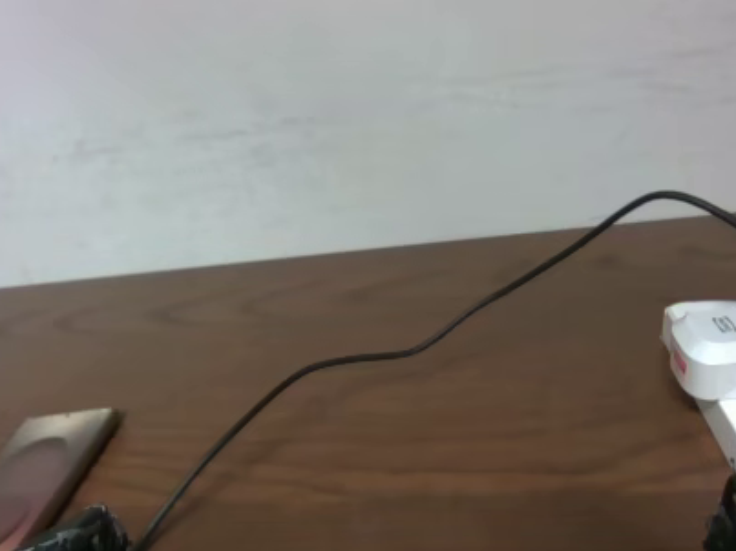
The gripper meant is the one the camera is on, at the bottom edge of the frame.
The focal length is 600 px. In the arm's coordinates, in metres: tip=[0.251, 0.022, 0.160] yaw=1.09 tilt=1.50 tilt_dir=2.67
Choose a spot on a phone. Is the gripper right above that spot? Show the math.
Phone: at (8, 508)
Going straight down, the gripper lands: below the picture
Error right in the picture: about -0.266 m
Error up in the picture: about 0.195 m
Picture right, in the arm's axes = (cos(yaw), sin(yaw)) = (cos(1.09), sin(1.09)) = (0.462, 0.887)
Picture up, in the arm's axes = (-sin(yaw), cos(yaw)) = (-0.887, 0.462)
Move = error right * picture right + error up * picture up = -0.266 * (0.462, 0.887) + 0.195 * (-0.887, 0.462) = (-0.296, -0.146) m
Target = tip + move = (0.251, 0.022) + (-0.296, -0.146) = (-0.045, -0.124) m
Length of the move = sqrt((-0.296)^2 + (-0.146)^2) = 0.330 m
Lined up (within 0.02 m)? 0.330 >= 0.02, so no
